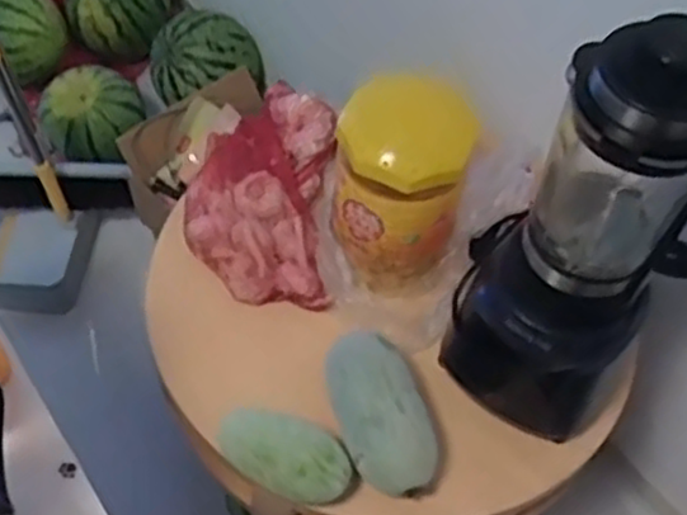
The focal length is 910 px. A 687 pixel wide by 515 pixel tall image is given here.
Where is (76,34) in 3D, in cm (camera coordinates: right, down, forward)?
(-54.8, -45.8, 183.7)

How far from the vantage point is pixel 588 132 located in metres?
0.73

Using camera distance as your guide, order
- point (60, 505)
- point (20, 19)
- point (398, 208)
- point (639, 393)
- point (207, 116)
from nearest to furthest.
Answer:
1. point (60, 505)
2. point (398, 208)
3. point (639, 393)
4. point (207, 116)
5. point (20, 19)

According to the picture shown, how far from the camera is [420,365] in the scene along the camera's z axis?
107.2 centimetres

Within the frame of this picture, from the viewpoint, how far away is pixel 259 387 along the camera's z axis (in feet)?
3.50

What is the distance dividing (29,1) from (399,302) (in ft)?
3.56

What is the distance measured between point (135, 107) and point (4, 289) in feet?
1.37

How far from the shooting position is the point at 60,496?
0.68m

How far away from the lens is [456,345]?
996mm

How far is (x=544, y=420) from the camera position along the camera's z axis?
1039 mm

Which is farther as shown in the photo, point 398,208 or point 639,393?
point 639,393

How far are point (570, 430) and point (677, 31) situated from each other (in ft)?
1.63

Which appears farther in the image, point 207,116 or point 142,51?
point 142,51

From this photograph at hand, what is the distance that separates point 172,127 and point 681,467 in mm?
971

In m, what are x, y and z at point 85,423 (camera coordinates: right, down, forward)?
(-0.473, 0.304, 1.636)

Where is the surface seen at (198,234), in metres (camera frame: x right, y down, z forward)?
(-0.179, -0.029, 1.115)

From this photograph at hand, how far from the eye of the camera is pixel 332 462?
3.027 ft

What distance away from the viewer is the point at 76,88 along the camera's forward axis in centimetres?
164.5

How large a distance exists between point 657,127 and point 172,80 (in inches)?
48.66

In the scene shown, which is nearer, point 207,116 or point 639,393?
point 639,393

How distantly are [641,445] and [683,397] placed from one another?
0.14 m

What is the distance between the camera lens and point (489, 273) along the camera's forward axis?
0.95 metres

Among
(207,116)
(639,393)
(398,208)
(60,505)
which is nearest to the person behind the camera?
(60,505)
